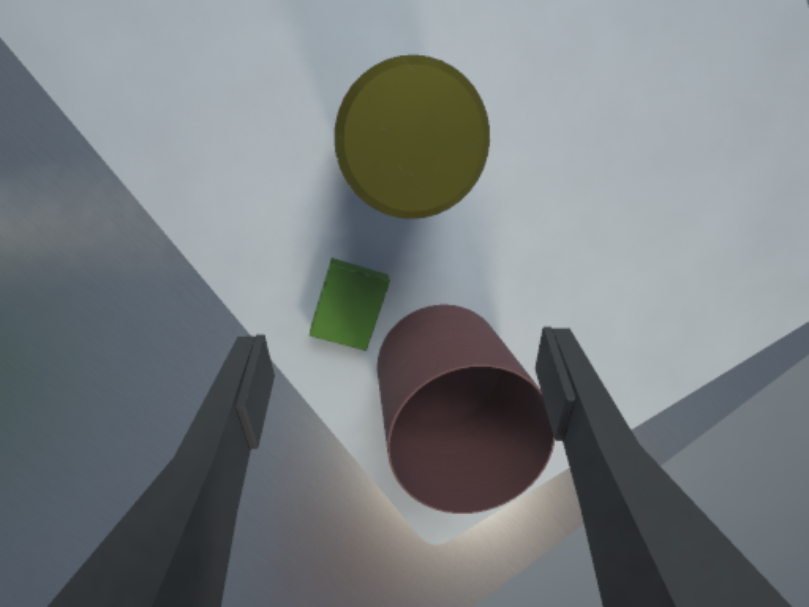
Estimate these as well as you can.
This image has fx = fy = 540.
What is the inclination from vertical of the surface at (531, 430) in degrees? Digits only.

0

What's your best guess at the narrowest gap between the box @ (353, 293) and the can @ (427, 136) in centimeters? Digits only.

5

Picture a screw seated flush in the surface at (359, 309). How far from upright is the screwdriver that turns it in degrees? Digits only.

0

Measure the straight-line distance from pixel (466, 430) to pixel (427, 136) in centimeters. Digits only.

23

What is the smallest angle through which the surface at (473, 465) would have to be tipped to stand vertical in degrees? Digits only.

1

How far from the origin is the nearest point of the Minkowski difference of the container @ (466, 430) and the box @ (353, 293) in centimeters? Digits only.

1

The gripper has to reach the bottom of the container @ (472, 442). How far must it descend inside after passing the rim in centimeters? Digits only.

10

